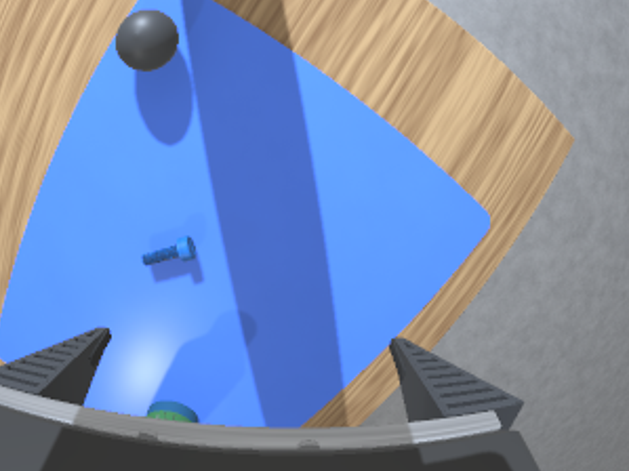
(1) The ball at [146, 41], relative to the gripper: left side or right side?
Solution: Left.
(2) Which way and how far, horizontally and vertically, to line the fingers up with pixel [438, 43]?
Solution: 0.13 metres to the right, then 0.12 metres up.
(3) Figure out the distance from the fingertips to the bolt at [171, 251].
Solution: About 0.17 metres.
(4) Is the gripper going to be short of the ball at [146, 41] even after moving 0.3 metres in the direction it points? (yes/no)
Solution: No.
